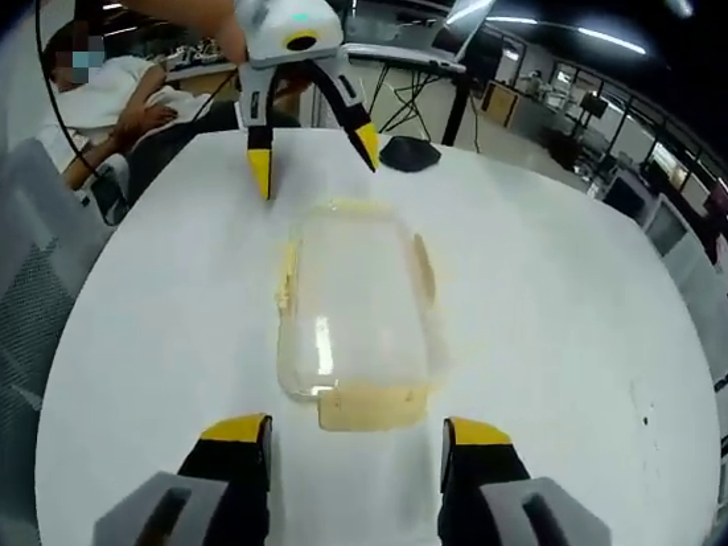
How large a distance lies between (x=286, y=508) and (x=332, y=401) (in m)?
0.072

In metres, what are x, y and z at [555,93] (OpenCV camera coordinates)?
(3.241, -3.045, 3.099)

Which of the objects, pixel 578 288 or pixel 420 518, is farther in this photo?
pixel 578 288

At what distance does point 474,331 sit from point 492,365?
0.103 feet

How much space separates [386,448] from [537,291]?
0.703 feet

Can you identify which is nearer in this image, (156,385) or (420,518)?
(420,518)

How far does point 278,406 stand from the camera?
14.7 cm

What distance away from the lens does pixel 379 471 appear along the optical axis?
0.425 ft

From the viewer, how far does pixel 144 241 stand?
0.694ft

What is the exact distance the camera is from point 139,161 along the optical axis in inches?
21.18

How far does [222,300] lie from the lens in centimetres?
18.7

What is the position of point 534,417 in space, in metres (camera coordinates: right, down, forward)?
(0.130, 0.106, 0.160)

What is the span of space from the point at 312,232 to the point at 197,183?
0.574 feet

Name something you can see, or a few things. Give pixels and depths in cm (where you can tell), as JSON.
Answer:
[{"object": "clear plastic food container", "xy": [350, 303]}, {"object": "end latch", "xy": [374, 407], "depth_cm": 15.2}]

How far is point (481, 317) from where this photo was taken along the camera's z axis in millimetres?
214

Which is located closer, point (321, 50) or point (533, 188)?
point (321, 50)

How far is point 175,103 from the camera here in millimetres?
615

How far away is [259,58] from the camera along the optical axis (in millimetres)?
168
